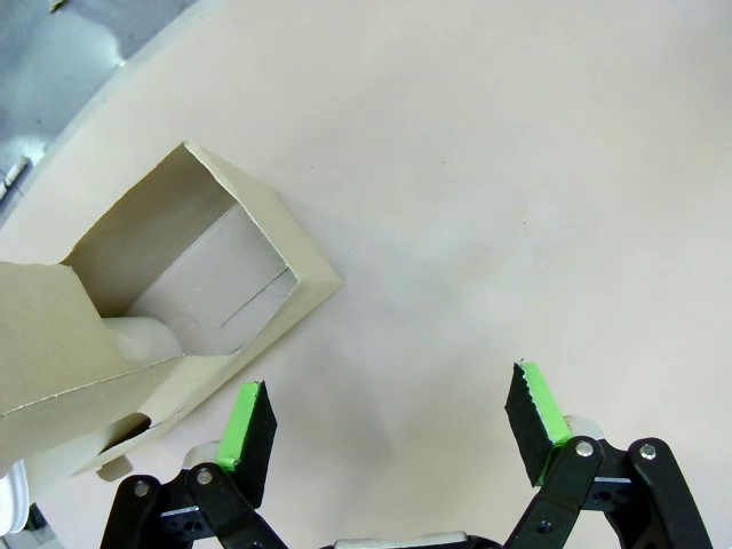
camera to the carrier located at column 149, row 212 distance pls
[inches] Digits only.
7.7
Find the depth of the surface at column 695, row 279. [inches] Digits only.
8.2
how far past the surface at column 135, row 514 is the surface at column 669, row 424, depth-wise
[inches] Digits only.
5.2
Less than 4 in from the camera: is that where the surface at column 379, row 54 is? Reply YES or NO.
NO
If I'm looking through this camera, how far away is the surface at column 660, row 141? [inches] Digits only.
8.5
